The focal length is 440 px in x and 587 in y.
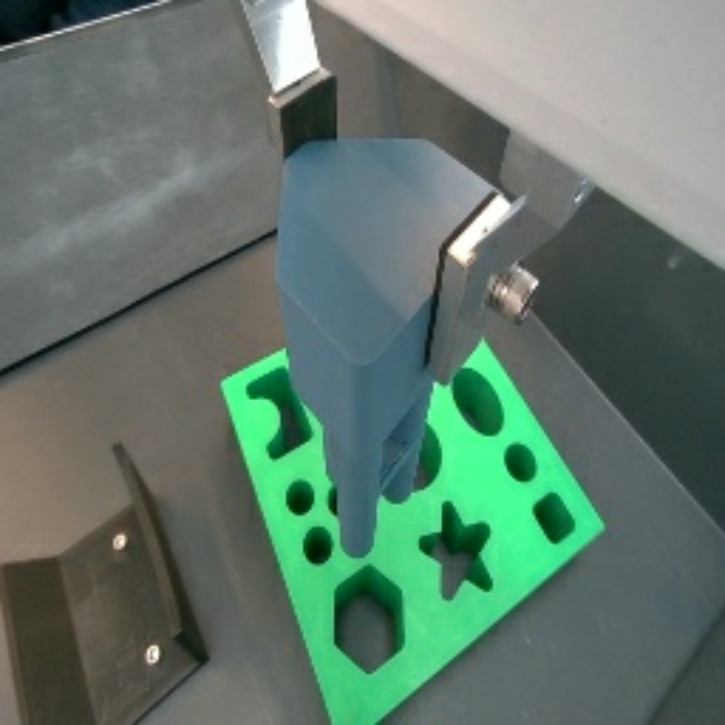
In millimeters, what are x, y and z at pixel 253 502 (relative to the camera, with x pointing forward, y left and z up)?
(387, 88, -92)

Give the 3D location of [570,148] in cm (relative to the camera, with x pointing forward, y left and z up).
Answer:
(6.9, -3.4, 2.5)

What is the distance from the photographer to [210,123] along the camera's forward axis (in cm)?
49.7

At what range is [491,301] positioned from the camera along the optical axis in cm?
11.7

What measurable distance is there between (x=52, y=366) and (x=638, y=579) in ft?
1.854

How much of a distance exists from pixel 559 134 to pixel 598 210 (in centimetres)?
39.7

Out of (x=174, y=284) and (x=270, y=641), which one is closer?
(x=270, y=641)

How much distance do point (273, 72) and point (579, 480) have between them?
391mm

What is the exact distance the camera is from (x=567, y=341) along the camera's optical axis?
0.473m

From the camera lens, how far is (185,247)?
49.2 centimetres

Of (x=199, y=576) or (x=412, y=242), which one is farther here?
(x=199, y=576)

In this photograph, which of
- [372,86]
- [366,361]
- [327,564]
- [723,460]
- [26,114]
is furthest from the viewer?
[372,86]

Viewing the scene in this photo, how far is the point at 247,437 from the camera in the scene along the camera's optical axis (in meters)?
0.360

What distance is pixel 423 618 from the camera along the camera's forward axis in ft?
0.997

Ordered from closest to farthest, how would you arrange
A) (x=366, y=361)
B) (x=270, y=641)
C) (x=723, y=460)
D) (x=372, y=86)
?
(x=366, y=361) → (x=270, y=641) → (x=723, y=460) → (x=372, y=86)

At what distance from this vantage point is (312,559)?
355mm

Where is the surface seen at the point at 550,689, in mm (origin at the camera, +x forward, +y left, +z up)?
(332, -149, -186)

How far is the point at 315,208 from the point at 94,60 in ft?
1.497

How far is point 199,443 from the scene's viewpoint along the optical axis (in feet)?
1.348

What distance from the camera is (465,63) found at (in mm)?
77

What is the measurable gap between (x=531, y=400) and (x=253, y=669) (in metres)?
0.316

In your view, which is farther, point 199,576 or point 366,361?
point 199,576

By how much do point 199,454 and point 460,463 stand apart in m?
0.233
